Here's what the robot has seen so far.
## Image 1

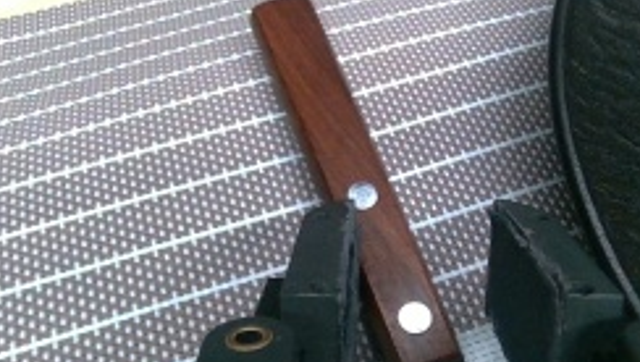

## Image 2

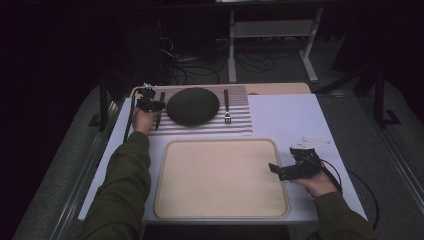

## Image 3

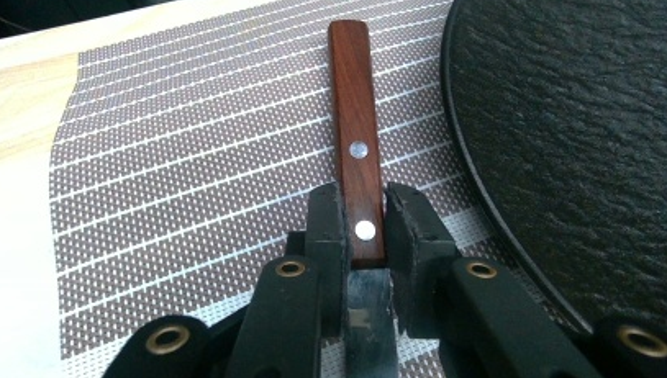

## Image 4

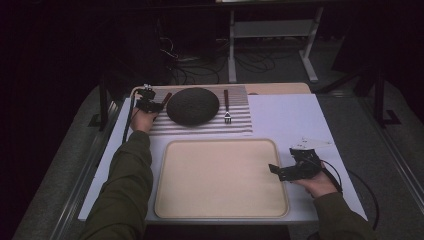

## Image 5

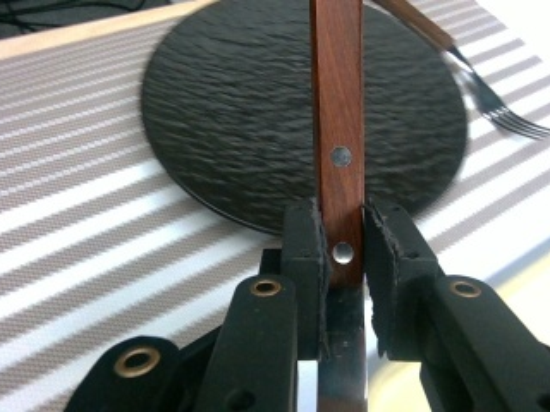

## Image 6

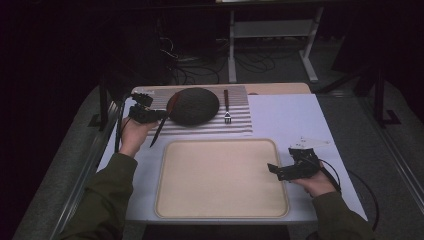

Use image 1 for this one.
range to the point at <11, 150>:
13.8 cm
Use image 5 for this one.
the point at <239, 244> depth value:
21.0 cm
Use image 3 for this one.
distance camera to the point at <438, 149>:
12.5 cm
